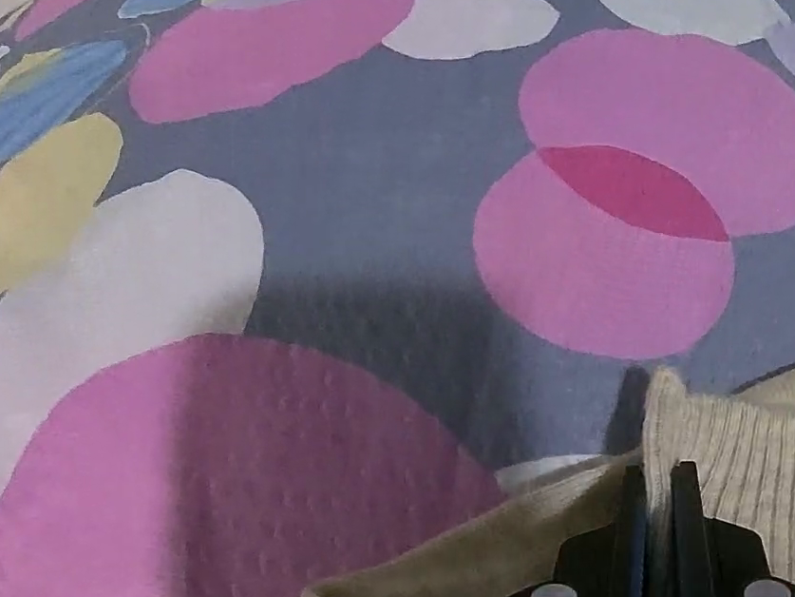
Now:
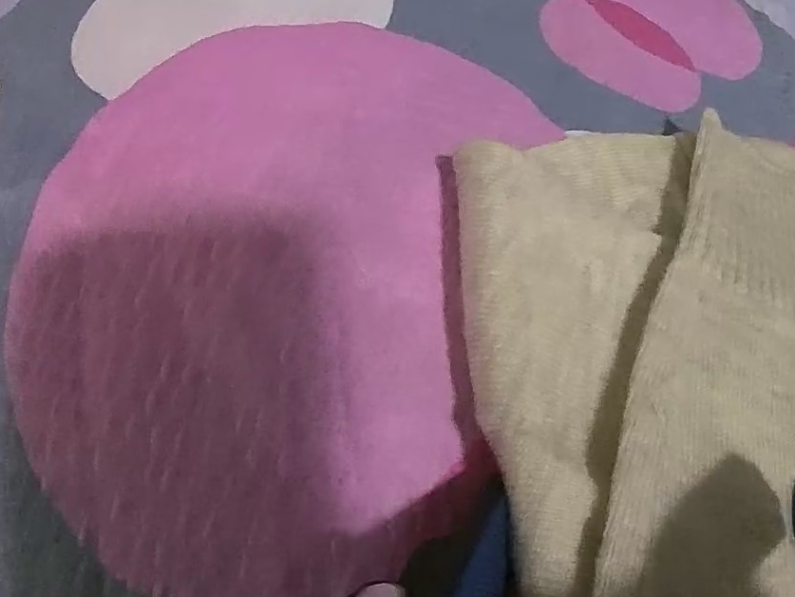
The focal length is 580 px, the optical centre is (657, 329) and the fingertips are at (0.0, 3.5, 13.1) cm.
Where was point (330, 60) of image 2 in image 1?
[178, 416]
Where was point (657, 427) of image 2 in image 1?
out of view
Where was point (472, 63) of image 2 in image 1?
[350, 364]
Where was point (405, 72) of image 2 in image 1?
[258, 419]
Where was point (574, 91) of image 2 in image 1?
[511, 377]
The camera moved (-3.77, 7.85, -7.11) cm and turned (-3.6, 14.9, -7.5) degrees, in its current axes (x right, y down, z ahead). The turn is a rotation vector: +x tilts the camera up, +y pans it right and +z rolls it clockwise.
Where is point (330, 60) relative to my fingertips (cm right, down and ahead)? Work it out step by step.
Same point in image 1: (178, 416)
Lens distortion: too large to triangulate
Depth by eye ≈ 14.0 cm
Right of the camera ≈ -9.8 cm
Down from the camera ≈ -8.1 cm
Offset = (right, down, depth) - fingertips = (-9.8, -8.1, 14.0) - (0.0, 3.5, 13.1) = (-9.8, -11.6, 0.9) cm
Would the fingertips close on that exact spot? no
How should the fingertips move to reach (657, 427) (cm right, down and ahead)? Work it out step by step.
Same point in image 1: out of view, so can't triangulate
Depth by eye ≈ 12.3 cm
Right of the camera = (x - centre x) × depth / focal length = (657 - 657) × 12.3 / 580 = 0.0 cm
Down from the camera = (y - centre y) × depth / focal length = (427 - 329) × 12.3 / 580 = 2.1 cm
Offset = (right, down, depth) - fingertips = (0.0, 2.1, 12.3) - (0.0, 3.5, 13.1) = (0.0, -1.4, -0.8) cm
Would the fingertips close on that exact spot? maybe
